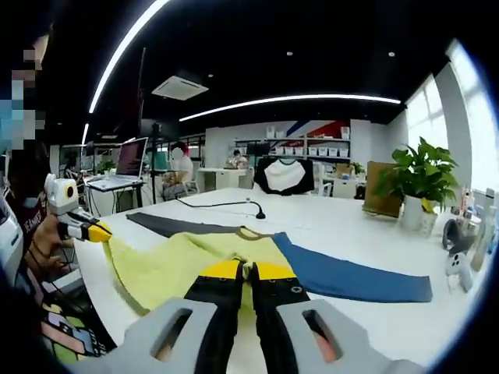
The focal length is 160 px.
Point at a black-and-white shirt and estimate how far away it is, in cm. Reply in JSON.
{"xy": [281, 177], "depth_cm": 123.5}
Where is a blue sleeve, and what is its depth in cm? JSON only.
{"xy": [326, 276], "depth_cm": 26.2}
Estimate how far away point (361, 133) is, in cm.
398.1
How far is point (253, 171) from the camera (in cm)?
458.7
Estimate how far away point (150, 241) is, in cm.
38.0
